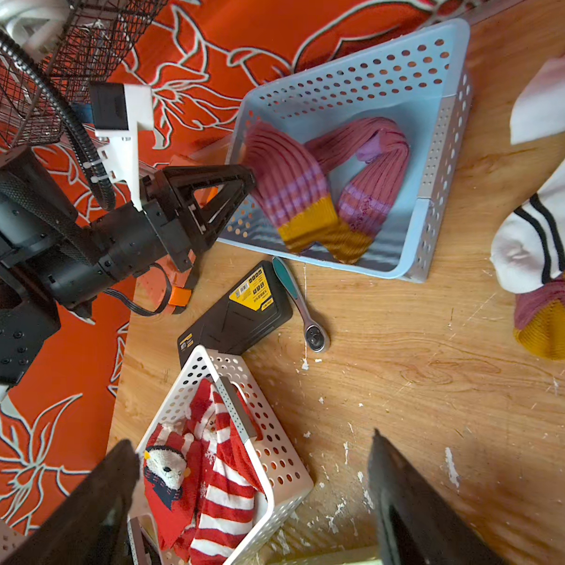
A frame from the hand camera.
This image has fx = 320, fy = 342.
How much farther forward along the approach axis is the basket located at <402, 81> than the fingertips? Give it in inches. 13.0 in in the pointing direction.
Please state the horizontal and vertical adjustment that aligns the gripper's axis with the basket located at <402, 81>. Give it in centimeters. Move 15.7 cm to the right and 11.0 cm up.
